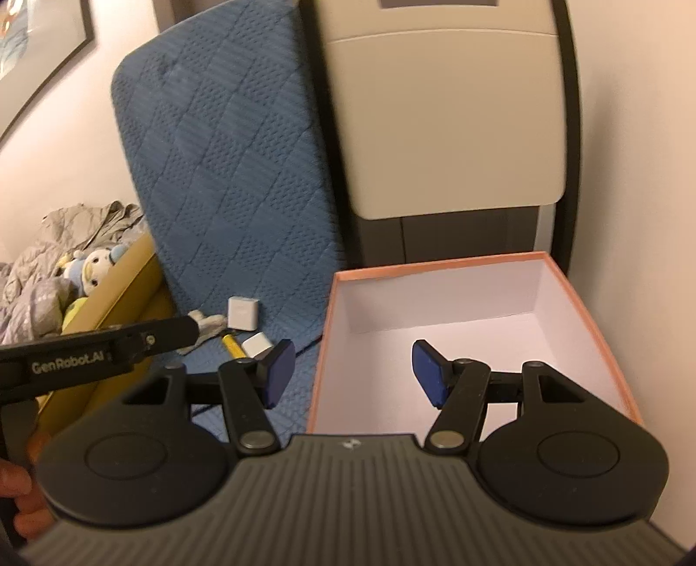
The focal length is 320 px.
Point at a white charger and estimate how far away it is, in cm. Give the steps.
Position in the image: (242, 309)
Edges: (242, 330), (243, 296)
Apparent size = sqrt((243 - 242)^2 + (330 - 296)^2) = 34 px
Actual size: about 5.2 cm
Distance from the camera = focal length * actual size / apparent size = 320 * 5.2 / 34 = 48.9 cm
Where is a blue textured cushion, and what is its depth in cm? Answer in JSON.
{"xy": [216, 115], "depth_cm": 35.8}
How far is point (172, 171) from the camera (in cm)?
40.1
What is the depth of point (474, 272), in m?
0.385
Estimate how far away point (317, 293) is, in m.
0.464
